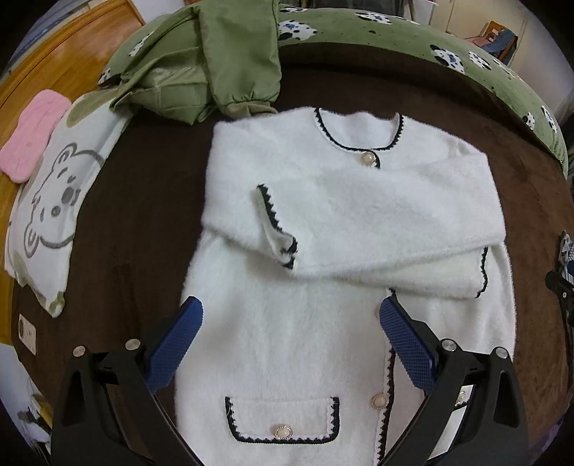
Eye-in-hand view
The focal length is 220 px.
Prompt: In this picture, how far from the camera is the white cardigan near [323, 251]? A rough figure will do.
Response: 22 centimetres.

Prompt: Tell me the distance between the camera and pixel [203, 388]. A rough figure will do.
Response: 20 centimetres.

Prompt: Pixel [239, 340] — depth? A rough figure will do.
Response: 22 centimetres.

Prompt: From the camera, how far is pixel [180, 185]? A rough figure will do.
Response: 31 centimetres.

Prompt: Where along the depth axis is pixel [208, 144], counting from the camera? A rough figure will do.
Response: 34 centimetres.

Prompt: Relative to the camera, is pixel [441, 213] nearer than pixel [414, 91]?
Response: Yes.

